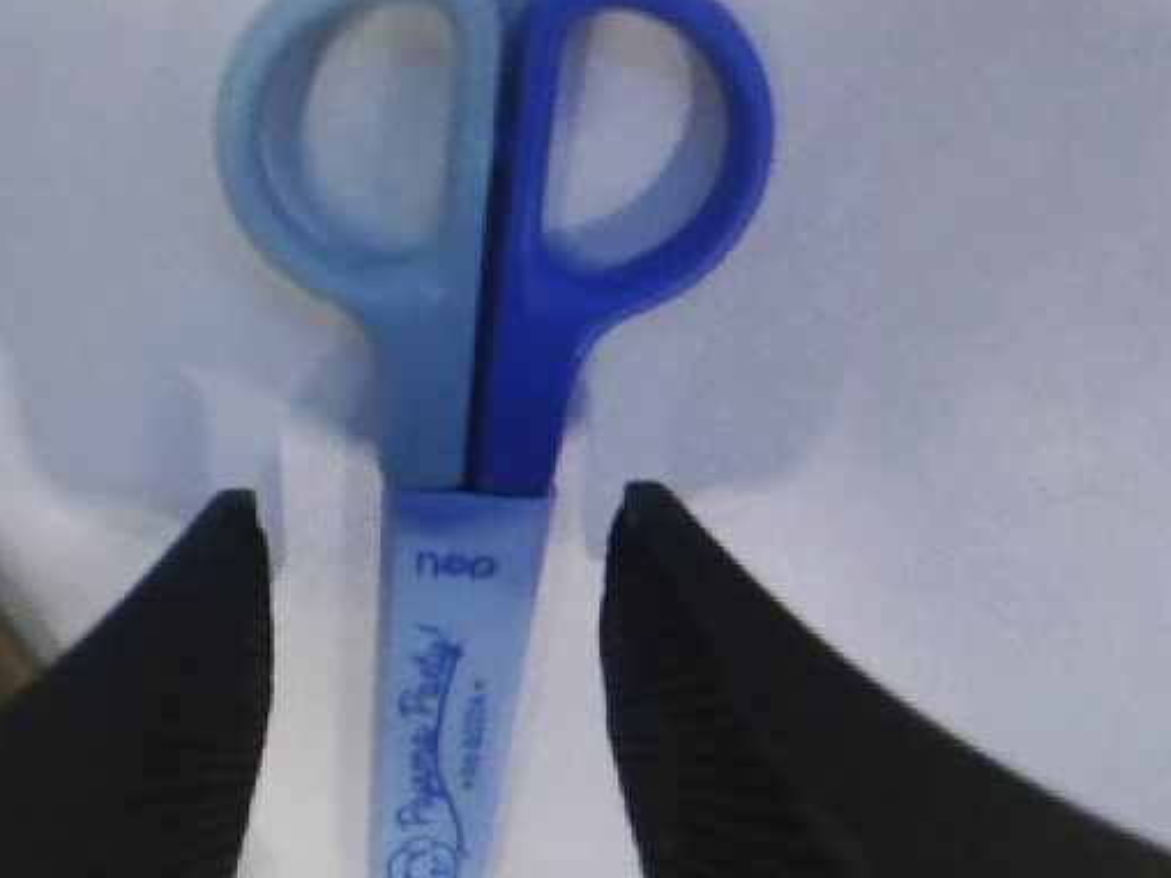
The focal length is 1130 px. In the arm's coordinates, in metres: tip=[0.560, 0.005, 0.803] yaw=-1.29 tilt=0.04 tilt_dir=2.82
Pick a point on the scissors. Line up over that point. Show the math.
Scissors: pixel (471, 439)
Where the gripper would land: (432, 519)
Gap right in the image ≈ 0.004 m
Gap up in the image ≈ 0.010 m
Image right, in the arm's axes = (cos(yaw), sin(yaw)) = (cos(-1.29), sin(-1.29)) = (0.277, -0.961)
Image up, in the arm's axes = (-sin(yaw), cos(yaw)) = (0.961, 0.277)
Move = gap right × image right + gap up × image up = 0.004 × (0.277, -0.961) + 0.010 × (0.961, 0.277) = (0.011, -0.001) m
New position = tip + move = (0.560, 0.005) + (0.011, -0.001) = (0.571, 0.004) m
Length of the move = √(0.011² + (-0.001)²) = 0.011 m
Already lined up (within 0.02 m)? 0.011 < 0.02, so yes
